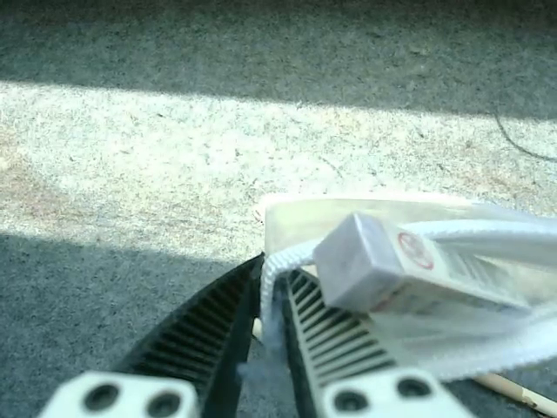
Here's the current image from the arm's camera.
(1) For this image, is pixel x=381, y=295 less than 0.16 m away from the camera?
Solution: yes
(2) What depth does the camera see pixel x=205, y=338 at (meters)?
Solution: ~0.096 m
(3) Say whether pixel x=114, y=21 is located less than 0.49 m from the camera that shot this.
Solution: yes
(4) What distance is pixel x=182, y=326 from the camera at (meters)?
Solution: ~0.099 m
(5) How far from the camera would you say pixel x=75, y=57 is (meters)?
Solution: ~0.336 m
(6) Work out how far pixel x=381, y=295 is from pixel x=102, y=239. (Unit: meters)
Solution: ~0.261 m
